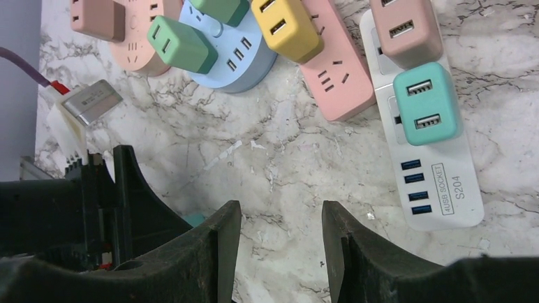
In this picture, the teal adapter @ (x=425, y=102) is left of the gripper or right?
right
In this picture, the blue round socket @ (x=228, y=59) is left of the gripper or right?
left
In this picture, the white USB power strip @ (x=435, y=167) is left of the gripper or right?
right
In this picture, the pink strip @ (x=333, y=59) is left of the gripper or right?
right
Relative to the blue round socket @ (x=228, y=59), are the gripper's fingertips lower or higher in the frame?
lower
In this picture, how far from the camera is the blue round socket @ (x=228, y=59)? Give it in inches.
approximately 10.8 inches
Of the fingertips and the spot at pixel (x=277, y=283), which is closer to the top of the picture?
the fingertips
